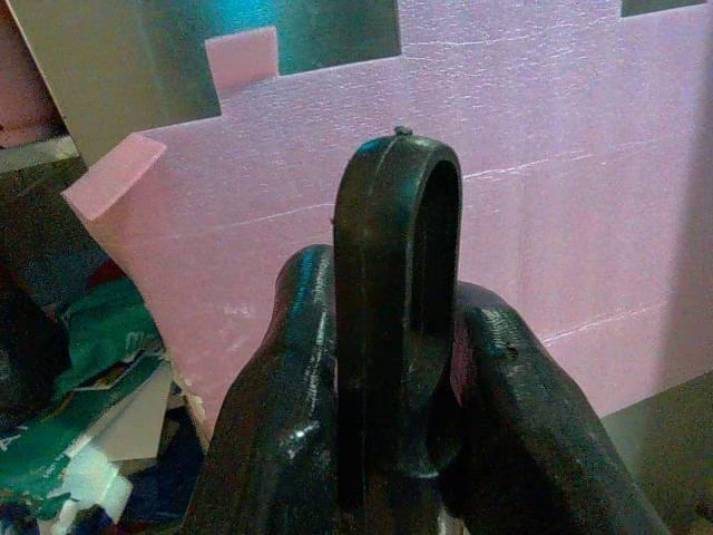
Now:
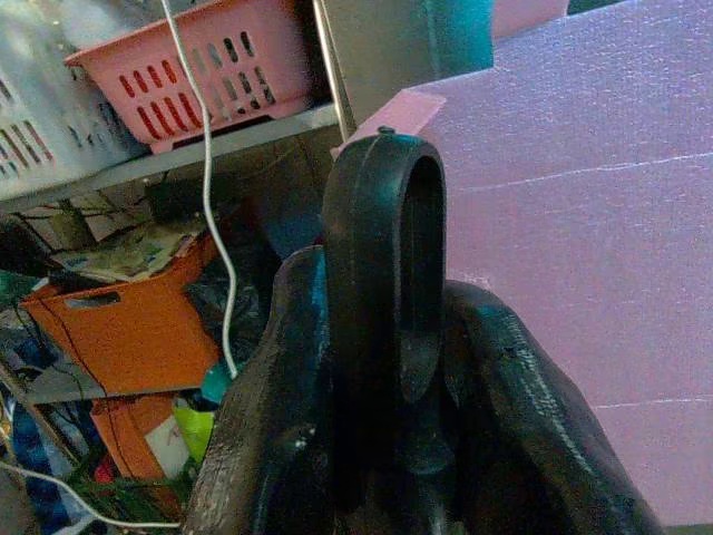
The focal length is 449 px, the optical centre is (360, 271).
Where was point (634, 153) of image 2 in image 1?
hidden
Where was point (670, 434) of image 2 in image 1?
hidden
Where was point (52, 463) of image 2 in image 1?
out of view
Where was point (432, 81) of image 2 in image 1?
[164, 126]
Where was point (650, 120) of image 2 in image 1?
hidden
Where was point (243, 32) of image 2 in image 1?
out of view
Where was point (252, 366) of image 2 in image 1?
on the gripper
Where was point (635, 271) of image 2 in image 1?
hidden
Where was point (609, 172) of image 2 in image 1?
hidden
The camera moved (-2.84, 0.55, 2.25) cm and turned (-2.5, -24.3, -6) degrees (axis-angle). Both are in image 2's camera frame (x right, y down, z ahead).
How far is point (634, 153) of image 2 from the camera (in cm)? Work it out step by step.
Match in image 1: hidden, so can't triangulate
Depth by eye ≈ 23.3 cm
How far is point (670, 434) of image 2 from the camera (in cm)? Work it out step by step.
Match in image 1: hidden, so can't triangulate
Depth by eye ≈ 30.6 cm
